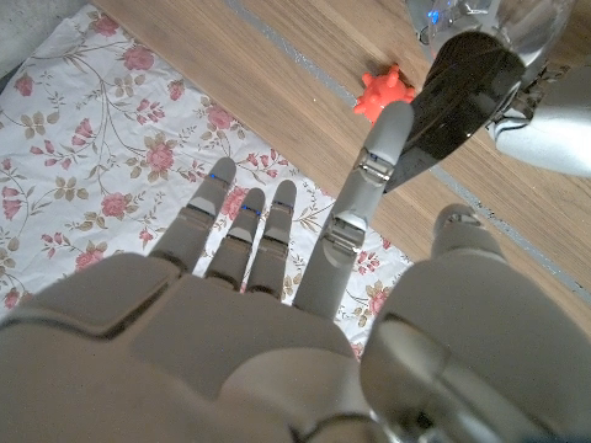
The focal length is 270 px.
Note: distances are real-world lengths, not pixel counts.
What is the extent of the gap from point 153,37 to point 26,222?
1.351ft

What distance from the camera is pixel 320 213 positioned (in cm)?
64.7

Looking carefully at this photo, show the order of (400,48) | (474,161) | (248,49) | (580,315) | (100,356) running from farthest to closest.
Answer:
(580,315) > (248,49) > (474,161) > (400,48) > (100,356)

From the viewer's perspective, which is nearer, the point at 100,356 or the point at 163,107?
the point at 100,356

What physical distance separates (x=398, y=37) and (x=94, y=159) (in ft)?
1.90

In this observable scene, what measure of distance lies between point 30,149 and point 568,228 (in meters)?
0.89

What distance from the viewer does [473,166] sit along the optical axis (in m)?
0.37

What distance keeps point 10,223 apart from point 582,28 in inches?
32.09

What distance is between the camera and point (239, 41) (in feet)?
1.40

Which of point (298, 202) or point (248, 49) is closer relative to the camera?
point (248, 49)

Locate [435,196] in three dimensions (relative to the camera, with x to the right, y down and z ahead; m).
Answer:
(0.225, -0.037, 0.452)

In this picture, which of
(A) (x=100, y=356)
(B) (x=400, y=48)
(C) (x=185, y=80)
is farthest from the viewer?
(C) (x=185, y=80)

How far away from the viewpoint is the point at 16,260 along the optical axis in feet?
1.62

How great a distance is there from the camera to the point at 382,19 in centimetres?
29.1

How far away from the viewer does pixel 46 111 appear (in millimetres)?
534

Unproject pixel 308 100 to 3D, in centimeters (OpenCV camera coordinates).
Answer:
(2.0, -17.8, 44.4)

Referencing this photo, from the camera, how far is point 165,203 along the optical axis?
56.8cm

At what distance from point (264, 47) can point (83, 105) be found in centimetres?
41.6

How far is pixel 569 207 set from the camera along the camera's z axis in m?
0.34

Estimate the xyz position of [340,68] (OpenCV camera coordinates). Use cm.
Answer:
(5.8, -18.3, 36.4)

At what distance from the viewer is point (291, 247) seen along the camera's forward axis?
622mm

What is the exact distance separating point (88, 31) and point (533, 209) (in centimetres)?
85.7

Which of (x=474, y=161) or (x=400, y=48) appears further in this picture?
(x=474, y=161)
